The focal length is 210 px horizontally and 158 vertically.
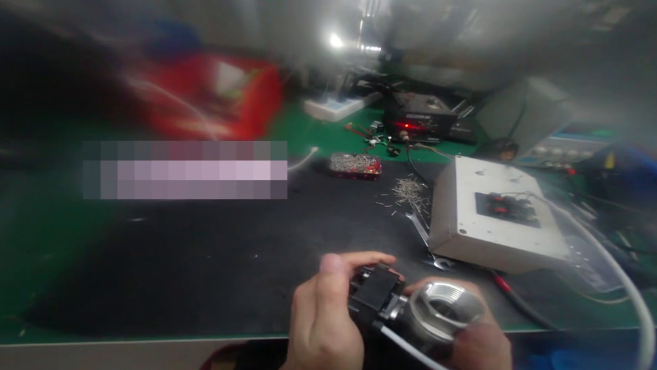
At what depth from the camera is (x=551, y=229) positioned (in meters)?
0.220

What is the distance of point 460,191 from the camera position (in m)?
0.267

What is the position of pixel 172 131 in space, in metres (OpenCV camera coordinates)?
(-0.266, -0.120, 0.407)

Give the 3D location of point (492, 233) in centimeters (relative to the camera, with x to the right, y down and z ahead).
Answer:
(17.7, 6.9, 21.1)

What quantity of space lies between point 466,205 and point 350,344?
226mm

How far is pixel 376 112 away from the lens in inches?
22.70

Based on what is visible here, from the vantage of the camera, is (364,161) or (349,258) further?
(364,161)

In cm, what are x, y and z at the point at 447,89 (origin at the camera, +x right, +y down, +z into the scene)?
(40.1, -41.8, 74.8)

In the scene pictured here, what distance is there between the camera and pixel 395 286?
15.1 centimetres

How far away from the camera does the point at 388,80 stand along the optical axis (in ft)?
2.531

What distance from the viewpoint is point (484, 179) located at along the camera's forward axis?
0.954 ft

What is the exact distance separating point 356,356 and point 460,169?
0.316m

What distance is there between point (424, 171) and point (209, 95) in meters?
0.457

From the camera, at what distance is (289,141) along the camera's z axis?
460mm

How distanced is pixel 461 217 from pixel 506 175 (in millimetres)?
150

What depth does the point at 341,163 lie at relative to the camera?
38.9cm

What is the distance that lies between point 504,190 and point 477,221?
99 millimetres

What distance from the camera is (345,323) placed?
117mm

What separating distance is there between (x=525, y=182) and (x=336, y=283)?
337 mm
